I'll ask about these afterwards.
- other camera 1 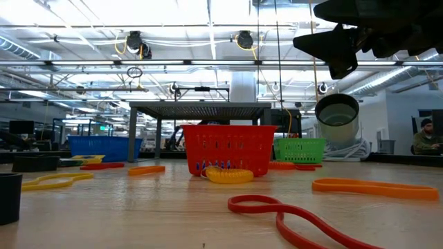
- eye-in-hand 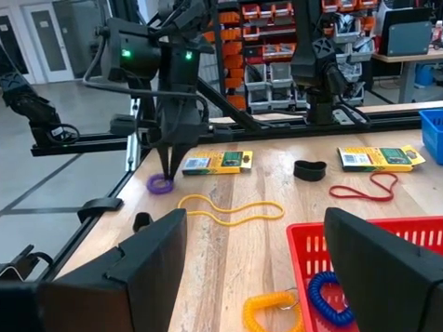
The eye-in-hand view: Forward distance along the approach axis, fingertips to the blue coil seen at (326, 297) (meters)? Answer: 0.108 meters
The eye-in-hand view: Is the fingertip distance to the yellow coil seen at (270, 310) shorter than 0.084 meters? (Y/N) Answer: N
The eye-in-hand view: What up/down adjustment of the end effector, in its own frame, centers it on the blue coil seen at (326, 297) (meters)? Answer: down by 0.140 meters
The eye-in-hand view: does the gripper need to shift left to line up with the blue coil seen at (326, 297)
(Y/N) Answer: N
